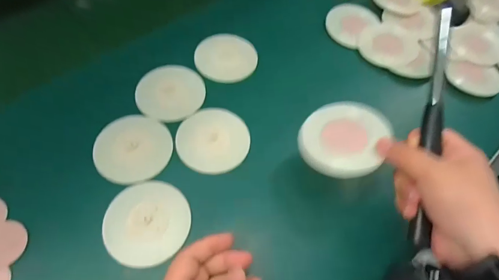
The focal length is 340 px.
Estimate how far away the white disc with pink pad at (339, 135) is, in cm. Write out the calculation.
Edges: (297, 137), (392, 136)
Actual span: about 9.4 cm
Apparent span = sqrt((392 - 297)^2 + (137 - 136)^2) = 95 px
Depth = focal length * actual span / apparent span = 340 * 9.4 / 95 = 33.6 cm
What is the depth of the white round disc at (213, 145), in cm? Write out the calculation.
Edges: (175, 141), (250, 141)
Actual span: about 8.9 cm
Apparent span = 250 - 175 = 75 px
Depth = focal length * actual span / apparent span = 340 * 8.9 / 75 = 40.3 cm
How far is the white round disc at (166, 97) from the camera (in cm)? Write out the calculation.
Edges: (134, 92), (206, 92)
Actual span: about 9.1 cm
Apparent span = 206 - 134 = 72 px
Depth = focal length * actual span / apparent span = 340 * 9.1 / 72 = 43.0 cm
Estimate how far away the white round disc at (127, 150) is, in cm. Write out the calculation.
Edges: (92, 148), (173, 148)
Actual span: about 9.1 cm
Apparent span = 173 - 92 = 81 px
Depth = focal length * actual span / apparent span = 340 * 9.1 / 81 = 38.2 cm
